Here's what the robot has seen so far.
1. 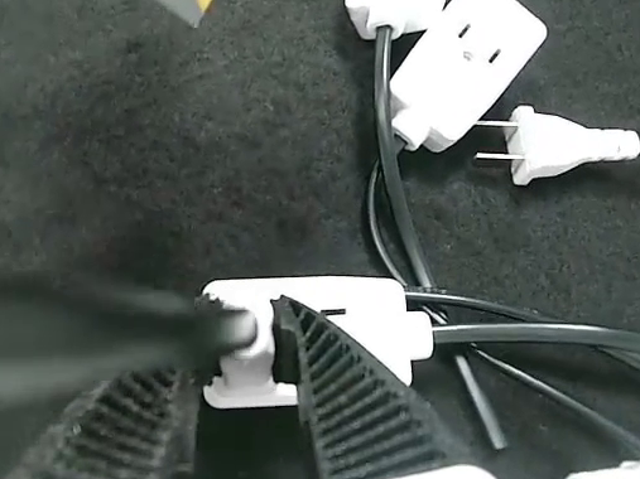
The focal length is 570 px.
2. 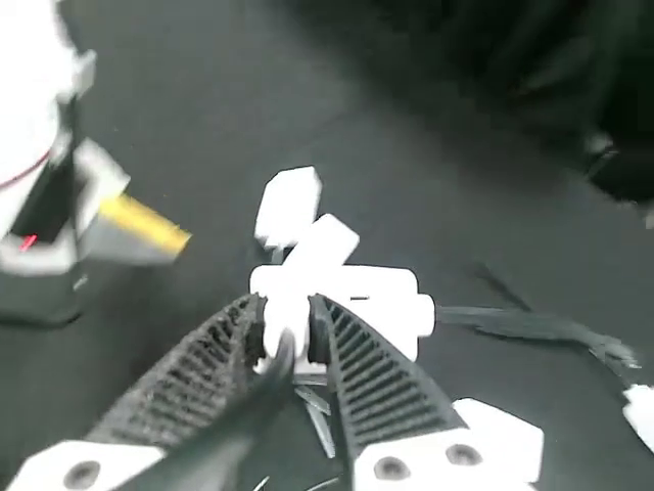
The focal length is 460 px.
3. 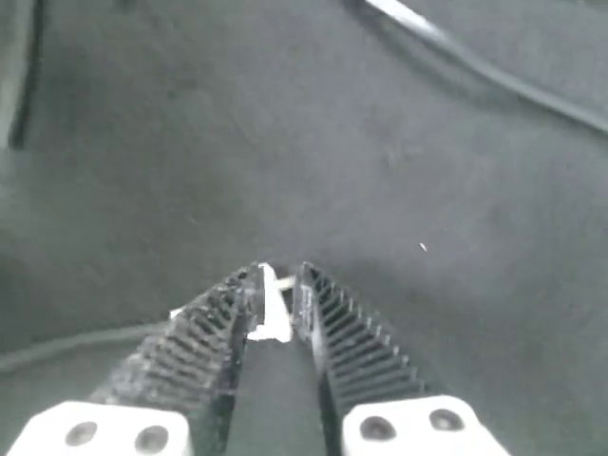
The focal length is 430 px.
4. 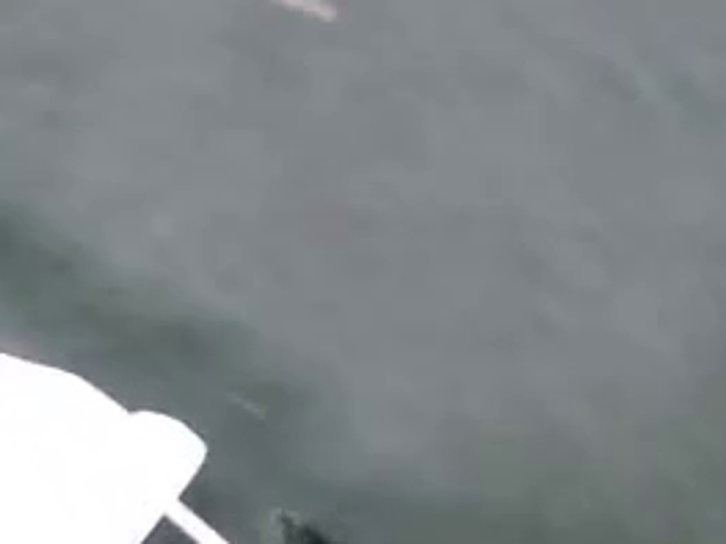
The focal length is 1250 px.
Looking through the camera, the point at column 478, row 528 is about 12.9 cm away.
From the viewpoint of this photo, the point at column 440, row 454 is 12.6 cm away.
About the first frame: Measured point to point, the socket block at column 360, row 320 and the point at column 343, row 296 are 0.7 cm apart.
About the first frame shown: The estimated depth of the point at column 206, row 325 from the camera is 11.4 cm.
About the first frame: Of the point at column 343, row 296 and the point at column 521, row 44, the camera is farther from the point at column 521, row 44.
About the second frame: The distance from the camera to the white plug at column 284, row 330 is 12.2 cm.
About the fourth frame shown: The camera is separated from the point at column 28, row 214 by 11.5 cm.
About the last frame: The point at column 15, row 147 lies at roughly 11.3 cm from the camera.
